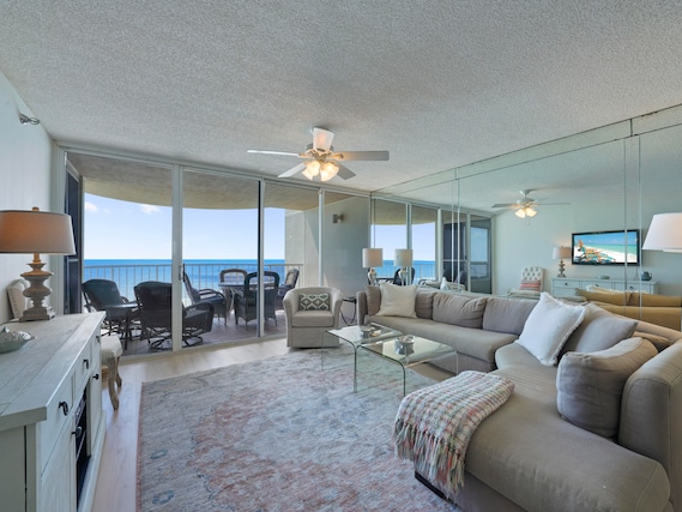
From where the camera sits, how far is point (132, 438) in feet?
6.82

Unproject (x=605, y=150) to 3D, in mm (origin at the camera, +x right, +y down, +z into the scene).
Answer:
(2614, -1038, 2955)

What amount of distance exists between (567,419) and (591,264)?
2.43m

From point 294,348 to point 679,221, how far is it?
3811mm

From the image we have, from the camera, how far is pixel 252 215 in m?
4.52

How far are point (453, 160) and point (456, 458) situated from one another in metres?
3.45

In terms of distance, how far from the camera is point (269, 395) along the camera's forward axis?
104 inches

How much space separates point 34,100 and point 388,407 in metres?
3.70

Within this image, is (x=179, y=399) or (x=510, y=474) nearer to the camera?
(x=510, y=474)

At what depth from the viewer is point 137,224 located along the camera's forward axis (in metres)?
3.81

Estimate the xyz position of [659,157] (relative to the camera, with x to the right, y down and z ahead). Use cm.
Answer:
(296, -91, 277)

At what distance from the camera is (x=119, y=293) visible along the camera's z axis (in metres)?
3.75

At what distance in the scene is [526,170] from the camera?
3.59 metres

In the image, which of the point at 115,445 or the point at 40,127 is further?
the point at 40,127

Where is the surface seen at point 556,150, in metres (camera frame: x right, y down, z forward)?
(2.33, -1.14, 3.25)

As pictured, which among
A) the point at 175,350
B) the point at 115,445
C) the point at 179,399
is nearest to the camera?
the point at 115,445

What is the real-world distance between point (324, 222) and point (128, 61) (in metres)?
3.63

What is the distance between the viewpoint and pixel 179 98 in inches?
95.1

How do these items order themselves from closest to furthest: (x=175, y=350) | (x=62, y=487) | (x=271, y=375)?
(x=62, y=487), (x=271, y=375), (x=175, y=350)

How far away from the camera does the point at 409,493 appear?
1561mm

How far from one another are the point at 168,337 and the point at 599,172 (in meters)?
5.33

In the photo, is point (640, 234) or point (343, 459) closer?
point (343, 459)

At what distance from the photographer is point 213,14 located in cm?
158
